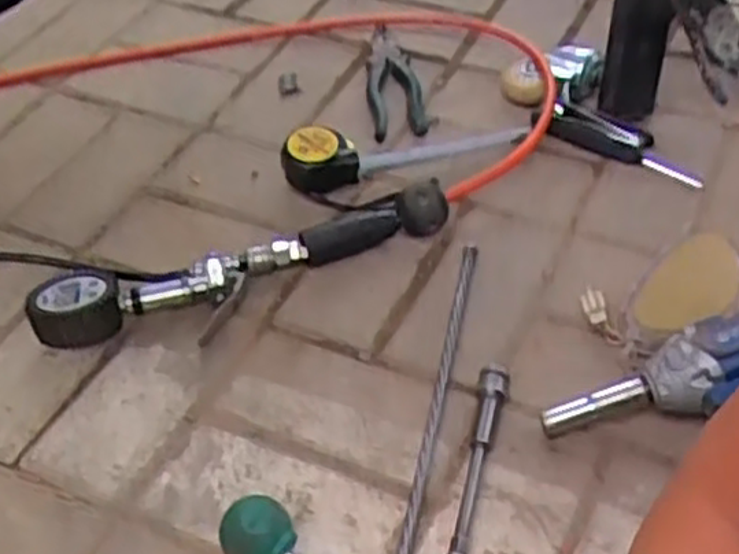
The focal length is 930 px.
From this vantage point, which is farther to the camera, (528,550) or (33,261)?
(33,261)

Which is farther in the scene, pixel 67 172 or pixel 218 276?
pixel 67 172

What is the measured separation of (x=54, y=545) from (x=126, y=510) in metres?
0.05

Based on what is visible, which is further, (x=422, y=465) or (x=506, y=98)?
(x=506, y=98)

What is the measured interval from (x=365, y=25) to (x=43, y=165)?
377mm

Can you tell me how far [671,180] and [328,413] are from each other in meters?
0.38

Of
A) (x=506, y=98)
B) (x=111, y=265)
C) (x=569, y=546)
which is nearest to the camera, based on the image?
(x=569, y=546)

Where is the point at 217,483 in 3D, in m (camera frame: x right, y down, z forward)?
(-0.110, 0.149, 0.671)

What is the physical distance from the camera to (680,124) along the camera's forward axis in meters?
0.90

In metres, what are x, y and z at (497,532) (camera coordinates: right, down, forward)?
(0.087, 0.175, 0.629)

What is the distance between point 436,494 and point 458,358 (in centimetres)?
12.0

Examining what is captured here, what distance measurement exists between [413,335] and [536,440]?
130 mm

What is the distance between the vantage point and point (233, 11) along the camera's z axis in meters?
1.11

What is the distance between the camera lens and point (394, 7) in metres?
1.05

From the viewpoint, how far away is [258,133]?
937 mm

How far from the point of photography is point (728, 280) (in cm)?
76.7

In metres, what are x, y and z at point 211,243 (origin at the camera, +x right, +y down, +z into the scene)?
(-0.142, -0.030, 0.842)

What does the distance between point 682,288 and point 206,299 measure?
39.4 centimetres

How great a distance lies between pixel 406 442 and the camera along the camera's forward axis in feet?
2.22

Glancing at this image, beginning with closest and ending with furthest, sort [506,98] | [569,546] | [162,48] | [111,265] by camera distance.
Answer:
[569,546]
[111,265]
[506,98]
[162,48]

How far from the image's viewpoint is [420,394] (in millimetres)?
709

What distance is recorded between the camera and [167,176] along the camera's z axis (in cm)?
91.2

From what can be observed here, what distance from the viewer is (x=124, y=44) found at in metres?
1.09
